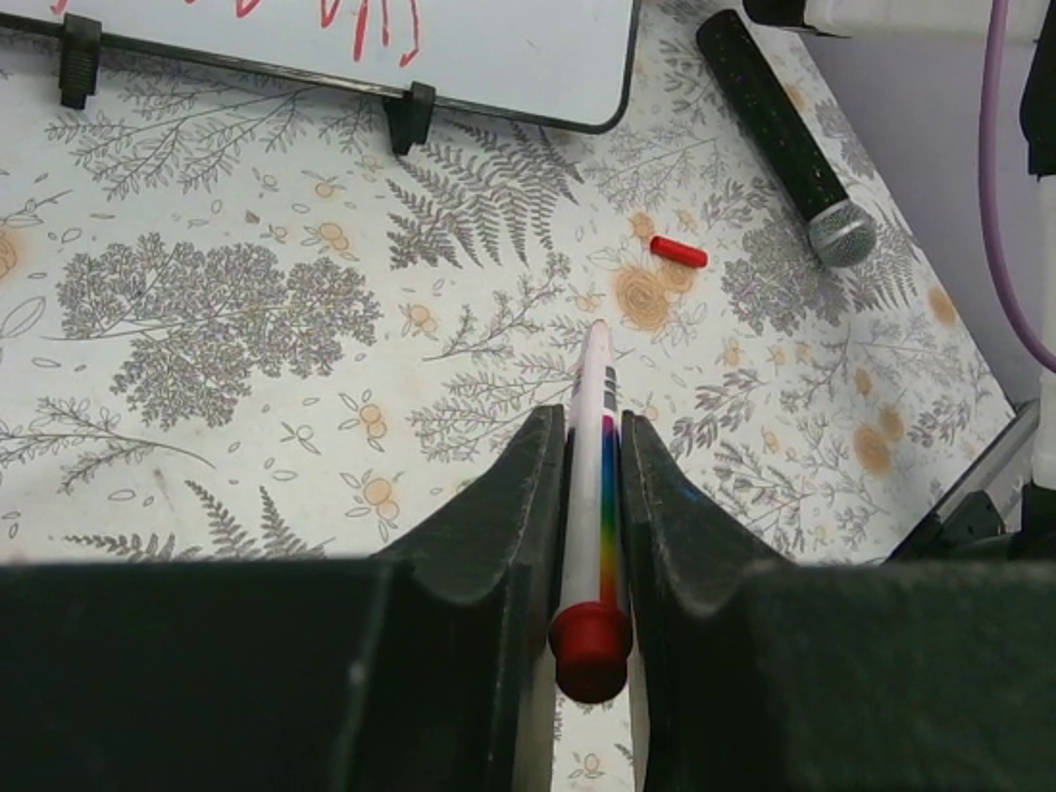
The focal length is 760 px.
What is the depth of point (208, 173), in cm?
35.3
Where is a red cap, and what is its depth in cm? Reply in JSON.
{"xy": [591, 633], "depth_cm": 8.7}
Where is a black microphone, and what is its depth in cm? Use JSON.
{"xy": [839, 225], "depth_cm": 58.0}
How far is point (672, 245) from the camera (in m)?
0.507
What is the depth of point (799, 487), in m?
0.501
